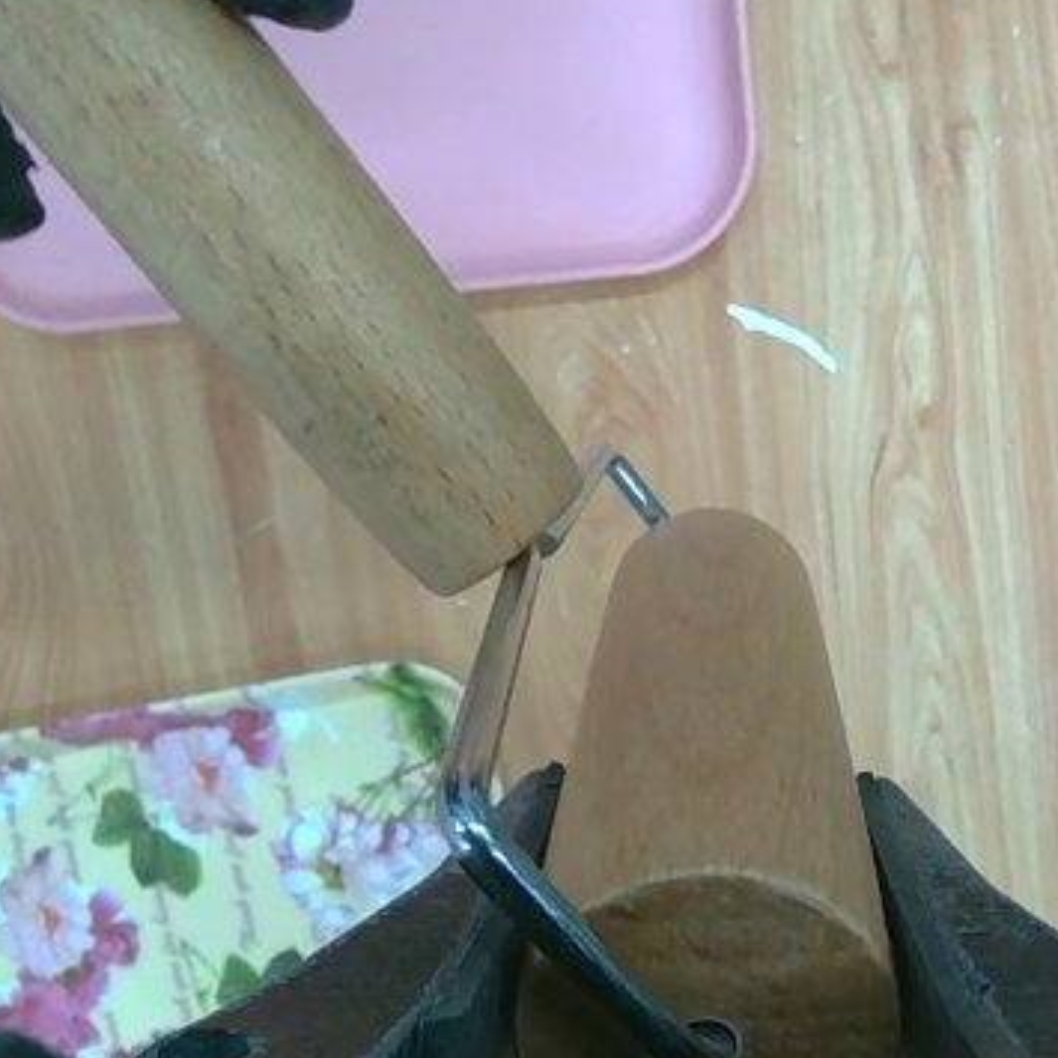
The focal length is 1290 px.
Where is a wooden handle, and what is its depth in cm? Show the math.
Pixel: (144, 84)
Opposite edges: (147, 272), (322, 123)
Size in the image = √((322 - 147)² + (272 - 123)²) = 230 px
Real size ≈ 2.1 cm
Depth = focal length · real size / size in the image = 1290 · 2.1 / 230 = 11.8 cm
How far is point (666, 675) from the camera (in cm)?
13.1
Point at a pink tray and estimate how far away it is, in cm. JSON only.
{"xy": [529, 81], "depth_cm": 34.3}
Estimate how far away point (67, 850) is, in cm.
37.5
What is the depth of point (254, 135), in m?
0.114
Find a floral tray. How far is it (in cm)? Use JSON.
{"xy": [55, 880], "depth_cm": 37.6}
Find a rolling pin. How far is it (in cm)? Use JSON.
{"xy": [713, 865], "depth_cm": 9.5}
